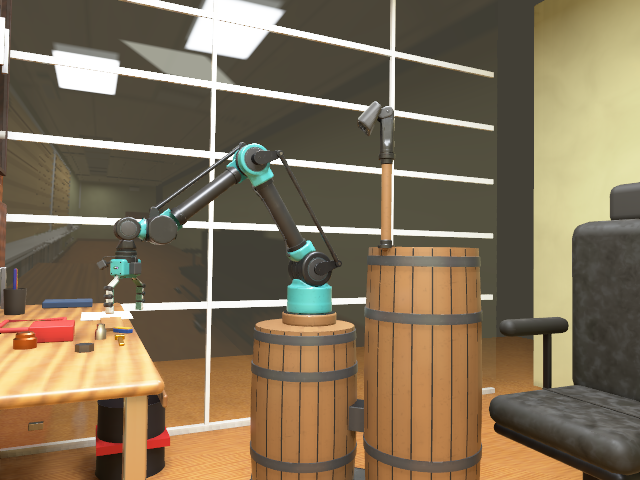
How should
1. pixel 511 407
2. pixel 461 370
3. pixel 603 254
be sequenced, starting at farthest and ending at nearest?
pixel 603 254 → pixel 511 407 → pixel 461 370

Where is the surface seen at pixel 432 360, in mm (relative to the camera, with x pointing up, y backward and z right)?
(-355, -1475, 332)

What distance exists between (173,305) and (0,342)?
1370mm

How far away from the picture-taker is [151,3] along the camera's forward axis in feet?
8.91

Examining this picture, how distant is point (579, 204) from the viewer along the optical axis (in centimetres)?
357.0

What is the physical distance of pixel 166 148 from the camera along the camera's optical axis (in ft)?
8.96

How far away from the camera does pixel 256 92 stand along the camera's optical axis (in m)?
2.95

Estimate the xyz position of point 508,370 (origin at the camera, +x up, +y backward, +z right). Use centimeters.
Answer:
(-114.7, -439.6, 165.7)

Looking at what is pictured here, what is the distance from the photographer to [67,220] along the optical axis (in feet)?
8.28

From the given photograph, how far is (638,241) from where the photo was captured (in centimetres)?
163.9

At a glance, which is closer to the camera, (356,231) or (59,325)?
(59,325)

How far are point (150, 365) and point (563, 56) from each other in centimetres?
378.6

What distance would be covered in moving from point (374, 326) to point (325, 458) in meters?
0.47

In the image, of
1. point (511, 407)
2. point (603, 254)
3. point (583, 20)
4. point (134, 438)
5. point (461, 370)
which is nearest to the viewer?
point (134, 438)

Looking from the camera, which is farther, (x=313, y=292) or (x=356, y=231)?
(x=356, y=231)

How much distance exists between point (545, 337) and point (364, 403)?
0.74 meters

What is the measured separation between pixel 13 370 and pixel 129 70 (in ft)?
6.66

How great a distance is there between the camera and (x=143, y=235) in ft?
5.05

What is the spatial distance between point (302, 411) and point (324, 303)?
377 millimetres

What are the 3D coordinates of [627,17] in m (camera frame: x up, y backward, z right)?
(1.460, -3.282, 2.018)

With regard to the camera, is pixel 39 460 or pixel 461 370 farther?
pixel 39 460

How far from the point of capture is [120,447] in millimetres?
2147

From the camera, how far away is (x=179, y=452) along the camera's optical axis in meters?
2.48
